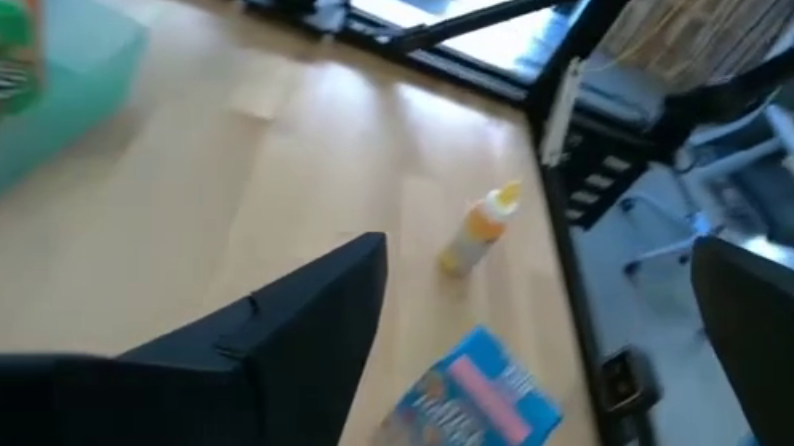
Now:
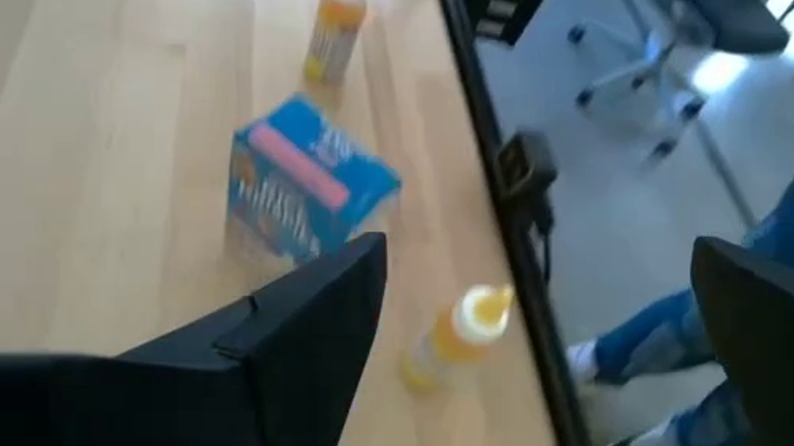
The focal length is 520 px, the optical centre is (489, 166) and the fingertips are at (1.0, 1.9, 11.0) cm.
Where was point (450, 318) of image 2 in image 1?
out of view
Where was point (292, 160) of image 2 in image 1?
[482, 392]
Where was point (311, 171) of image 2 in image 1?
[497, 404]
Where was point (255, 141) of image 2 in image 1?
[452, 369]
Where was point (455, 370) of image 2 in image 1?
out of view
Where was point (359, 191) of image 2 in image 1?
[534, 427]
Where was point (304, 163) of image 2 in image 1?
[492, 396]
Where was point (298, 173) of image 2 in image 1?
[485, 404]
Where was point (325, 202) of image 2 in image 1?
[507, 436]
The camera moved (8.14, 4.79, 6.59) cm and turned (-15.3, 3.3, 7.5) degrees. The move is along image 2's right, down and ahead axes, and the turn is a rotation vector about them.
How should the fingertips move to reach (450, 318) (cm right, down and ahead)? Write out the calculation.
Match in image 1: out of view, so can't triangulate
Estimated depth ≈ 27.5 cm
Right of the camera = (x - centre x) × depth / focal length = (450 - 489) × 27.5 / 520 = -2.1 cm
Down from the camera = (y - centre y) × depth / focal length = (318 - 166) × 27.5 / 520 = 8.0 cm
Offset = (right, down, depth) - fingertips = (-2.1, 8.0, 27.5) - (1.0, 1.9, 11.0) = (-3.1, 6.1, 16.5) cm
Between the fingers? no
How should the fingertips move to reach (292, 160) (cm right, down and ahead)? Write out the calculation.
Match in image 1: (482, 392)
Lens distortion: small
Without the rotation = (482, 392) rotated by (15.3, -3.3, -7.5) degrees = (472, 242)
Shift in x = 472 - 292 = 180 px
Pixels from centre = 472 - 489 = -17 px
Depth = (focal length × move right - pixels from centre × move ahead) / shift = (520 × 8.14 - (-17) × 6.59) / 180 = (4232.8 - (-112.03)) / 180 = 4344.83 / 180 = 24.1 cm
Right of the camera = (x - centre x) × depth / focal length = (292 - 489) × 24.1 / 520 = -9.1 cm
Down from the camera = (y - centre y) × depth / focal length = (160 - 166) × 24.1 / 520 = -0.3 cm
Offset = (right, down, depth) - fingertips = (-9.1, -0.3, 24.1) - (1.0, 1.9, 11.0) = (-10.1, -2.2, 13.1) cm
Between the fingers? no
